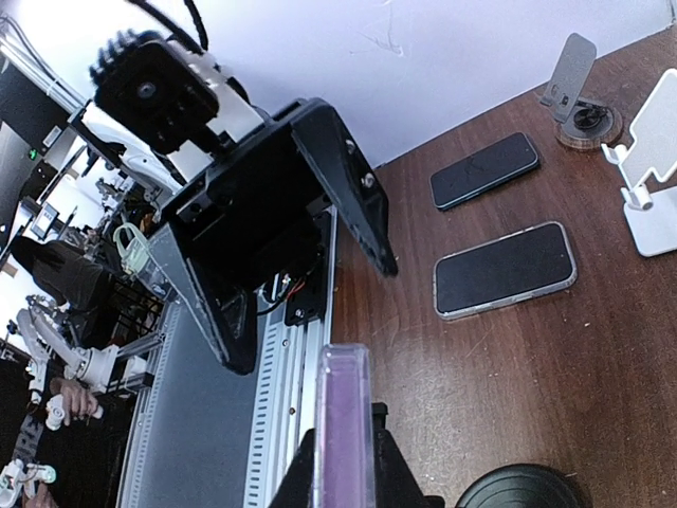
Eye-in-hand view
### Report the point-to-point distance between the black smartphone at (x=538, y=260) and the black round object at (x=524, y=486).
Best guess: 20.6 centimetres.

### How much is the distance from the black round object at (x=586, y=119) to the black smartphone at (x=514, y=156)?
roughly 10.9 centimetres

